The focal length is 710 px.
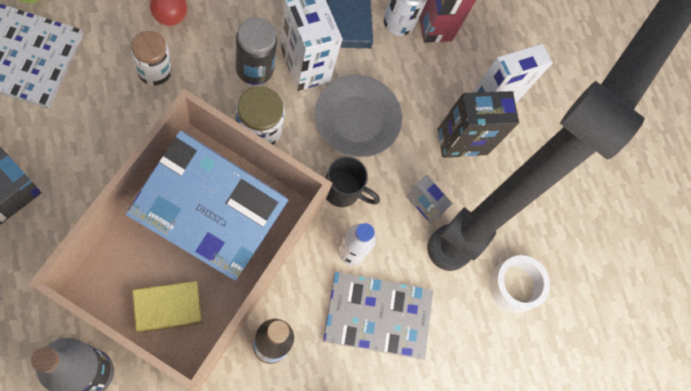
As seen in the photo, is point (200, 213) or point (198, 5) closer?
point (200, 213)

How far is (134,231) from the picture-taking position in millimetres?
1239

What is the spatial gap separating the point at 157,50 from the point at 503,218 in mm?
660

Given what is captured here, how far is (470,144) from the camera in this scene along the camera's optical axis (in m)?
1.31

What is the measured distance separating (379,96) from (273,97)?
0.23 m

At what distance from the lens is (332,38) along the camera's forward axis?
4.005 ft

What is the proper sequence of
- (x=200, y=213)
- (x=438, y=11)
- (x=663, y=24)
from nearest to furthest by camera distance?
(x=663, y=24) → (x=200, y=213) → (x=438, y=11)

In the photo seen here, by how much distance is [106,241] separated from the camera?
1.23m

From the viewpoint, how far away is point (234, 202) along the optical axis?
1.15 metres

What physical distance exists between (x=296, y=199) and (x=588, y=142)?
61.6 centimetres

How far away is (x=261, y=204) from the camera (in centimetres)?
115.4

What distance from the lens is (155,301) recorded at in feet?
3.88

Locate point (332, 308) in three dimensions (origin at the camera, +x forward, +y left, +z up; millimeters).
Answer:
(1239, 22, -197)

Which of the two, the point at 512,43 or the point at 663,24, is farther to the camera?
the point at 512,43

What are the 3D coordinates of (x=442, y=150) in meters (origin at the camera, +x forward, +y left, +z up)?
(1.367, -0.186, 0.087)

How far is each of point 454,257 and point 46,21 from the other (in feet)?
2.85

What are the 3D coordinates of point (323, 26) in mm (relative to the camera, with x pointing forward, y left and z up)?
(1225, 37, 292)

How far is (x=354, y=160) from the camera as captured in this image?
4.136ft

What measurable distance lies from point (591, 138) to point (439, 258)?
514mm

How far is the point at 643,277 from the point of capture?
1361mm

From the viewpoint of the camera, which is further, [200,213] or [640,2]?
[640,2]

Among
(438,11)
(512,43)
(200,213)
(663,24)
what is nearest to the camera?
(663,24)

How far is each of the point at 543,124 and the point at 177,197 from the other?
0.75 metres
